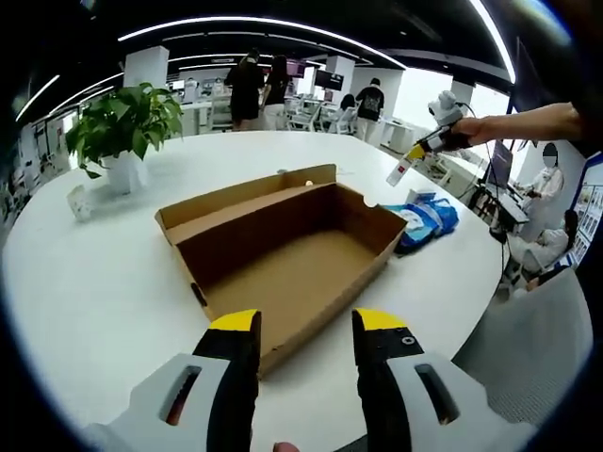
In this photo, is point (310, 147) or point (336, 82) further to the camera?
point (336, 82)

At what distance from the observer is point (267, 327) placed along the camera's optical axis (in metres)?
0.22

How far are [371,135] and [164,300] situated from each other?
4115 mm

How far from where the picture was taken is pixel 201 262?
23.7 cm

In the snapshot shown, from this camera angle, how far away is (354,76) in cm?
558.1

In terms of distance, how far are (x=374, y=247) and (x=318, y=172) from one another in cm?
18.4

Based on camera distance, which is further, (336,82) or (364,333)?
(336,82)

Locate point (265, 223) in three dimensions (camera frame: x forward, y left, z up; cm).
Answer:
(28.1, 6.2, 0.1)

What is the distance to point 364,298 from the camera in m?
0.28

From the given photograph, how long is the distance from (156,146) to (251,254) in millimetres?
407

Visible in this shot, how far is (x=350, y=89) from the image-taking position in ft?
18.89

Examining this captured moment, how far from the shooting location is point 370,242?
13.26 inches

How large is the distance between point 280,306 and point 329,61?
24.695 feet

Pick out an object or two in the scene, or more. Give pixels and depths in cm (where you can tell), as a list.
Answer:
- potted plant [127, 122]
- white round table [94, 293]
- brown cardboard shoe box [283, 254]: 32.0 cm
- blue soft packet [425, 221]: 41.5 cm
- grey chair [532, 339]

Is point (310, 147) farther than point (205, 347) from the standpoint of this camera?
Yes

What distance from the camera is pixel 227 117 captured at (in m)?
2.55

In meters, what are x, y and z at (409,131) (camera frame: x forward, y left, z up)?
(3.964, -2.413, 2.237)

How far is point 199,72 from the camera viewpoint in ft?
13.74
